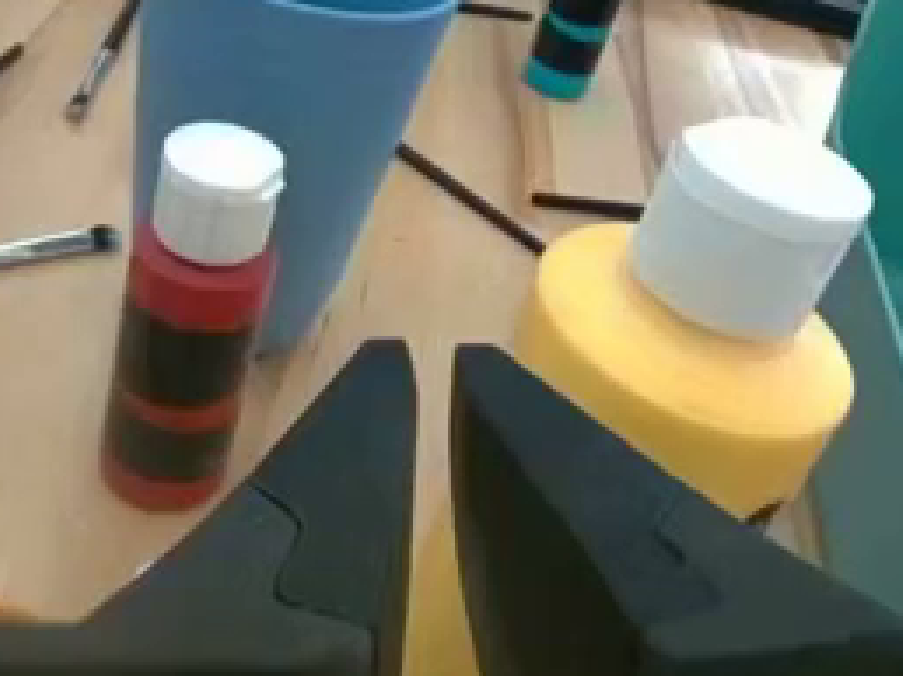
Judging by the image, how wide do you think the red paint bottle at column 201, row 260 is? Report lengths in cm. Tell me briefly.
roughly 3.0 centimeters
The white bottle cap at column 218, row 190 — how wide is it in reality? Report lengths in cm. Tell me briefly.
Best guess: 2.6 centimeters.
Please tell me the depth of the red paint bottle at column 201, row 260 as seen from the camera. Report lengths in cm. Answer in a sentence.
Its depth is about 24.6 centimeters.
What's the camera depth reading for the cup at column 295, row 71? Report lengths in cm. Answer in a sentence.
It's 27.3 centimeters away.
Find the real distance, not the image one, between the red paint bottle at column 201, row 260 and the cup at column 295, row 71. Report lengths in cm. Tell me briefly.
Straight line: 5.6 centimeters.
